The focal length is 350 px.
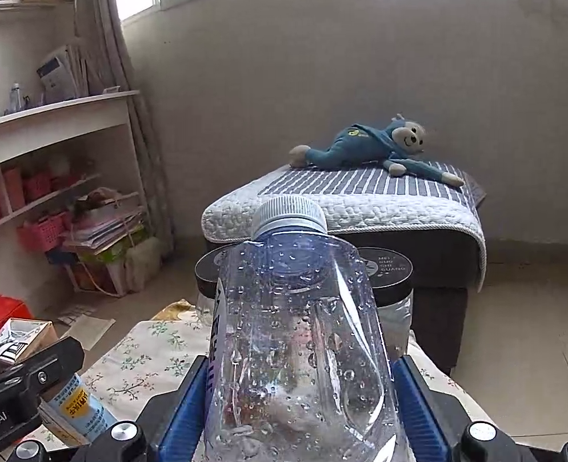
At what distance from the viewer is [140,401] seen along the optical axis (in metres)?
0.40

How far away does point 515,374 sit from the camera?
637 millimetres

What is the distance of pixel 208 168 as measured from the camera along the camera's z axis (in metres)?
1.36

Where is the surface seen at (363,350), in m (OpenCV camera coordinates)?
(0.024, 0.036, 0.100)

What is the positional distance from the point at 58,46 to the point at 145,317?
1251 mm

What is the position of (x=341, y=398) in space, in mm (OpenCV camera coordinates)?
(16, 46, 89)

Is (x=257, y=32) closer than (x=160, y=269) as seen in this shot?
Yes

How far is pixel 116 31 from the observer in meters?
1.09

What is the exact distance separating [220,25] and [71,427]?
132.2cm

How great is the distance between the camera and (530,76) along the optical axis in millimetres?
872

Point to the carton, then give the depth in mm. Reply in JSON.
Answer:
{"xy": [26, 343], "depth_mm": 138}

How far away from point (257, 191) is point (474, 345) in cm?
64.9

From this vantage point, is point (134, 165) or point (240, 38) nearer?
point (240, 38)

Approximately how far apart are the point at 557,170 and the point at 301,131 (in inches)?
36.09

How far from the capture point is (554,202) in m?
0.98

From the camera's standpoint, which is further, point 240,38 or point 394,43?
point 240,38

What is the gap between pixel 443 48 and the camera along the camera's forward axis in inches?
37.33

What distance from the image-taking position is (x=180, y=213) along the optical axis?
148.0cm
